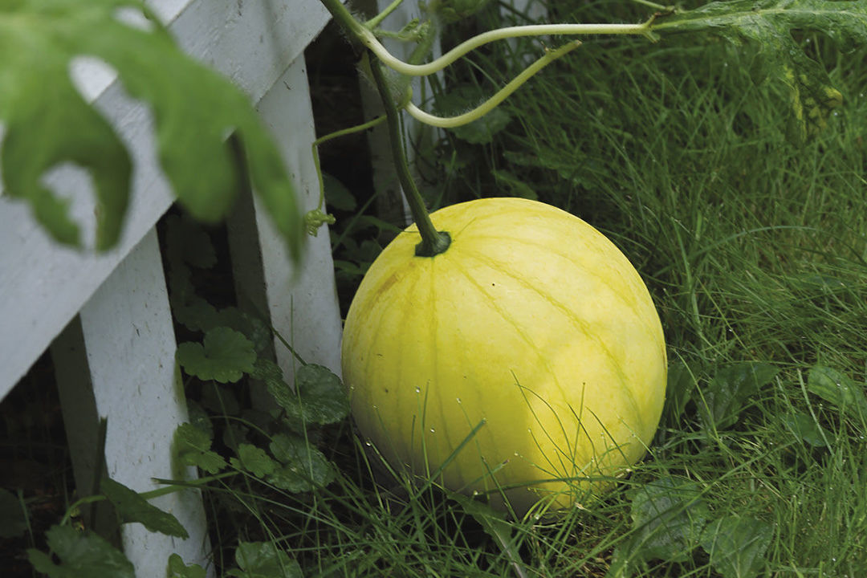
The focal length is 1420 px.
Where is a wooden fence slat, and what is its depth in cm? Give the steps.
Position in the image: (268, 252)
Endpoints: (283, 73), (291, 380)
Span in the image = √((291 − 283)² + (380 − 73)²) = 307 px
Actual span ≈ 20.8 cm
Distance from the camera = focal length × actual span / span in the image = 1420 × 20.8 / 307 = 96.2 cm
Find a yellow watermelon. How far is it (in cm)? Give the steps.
Position in the image: (506, 355)
Endpoints: (353, 305), (660, 406)
Span in the image = √((660 − 353)² + (406 − 305)²) = 323 px
Actual span ≈ 20.2 cm
Distance from the camera = focal length × actual span / span in the image = 1420 × 20.2 / 323 = 88.8 cm
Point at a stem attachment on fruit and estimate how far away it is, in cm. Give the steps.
Position in the image: (403, 173)
Endpoints: (368, 52), (434, 254)
Span in the image = √((434 − 368)² + (254 − 52)²) = 213 px
Actual span ≈ 13.4 cm
Distance from the camera = focal length × actual span / span in the image = 1420 × 13.4 / 213 = 89.3 cm
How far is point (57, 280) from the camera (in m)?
0.71
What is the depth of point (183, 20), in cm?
78.1
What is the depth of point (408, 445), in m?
0.90
